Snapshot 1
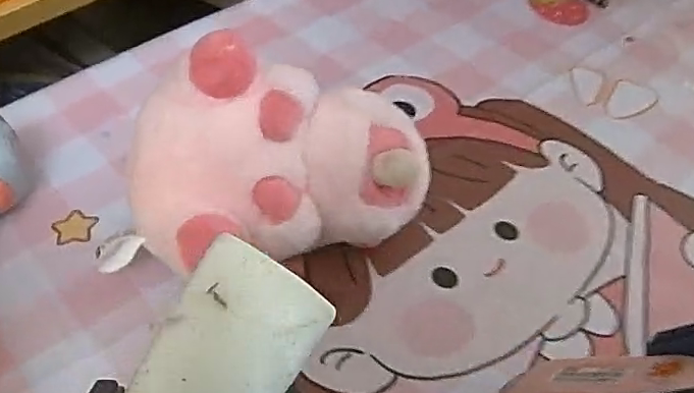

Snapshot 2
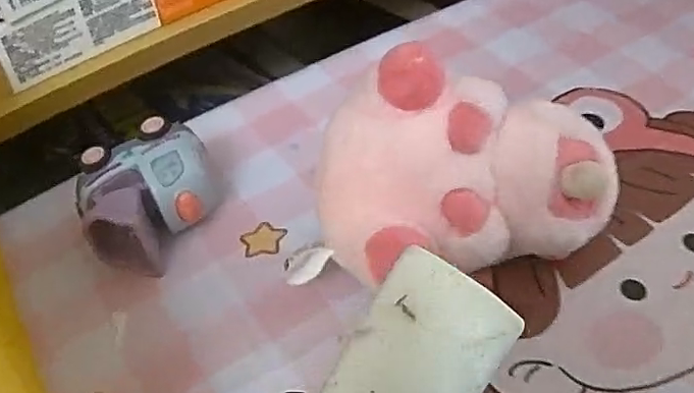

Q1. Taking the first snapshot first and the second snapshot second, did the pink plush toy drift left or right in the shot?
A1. right

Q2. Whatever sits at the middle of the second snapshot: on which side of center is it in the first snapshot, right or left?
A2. left

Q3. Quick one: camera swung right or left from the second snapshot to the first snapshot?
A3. right

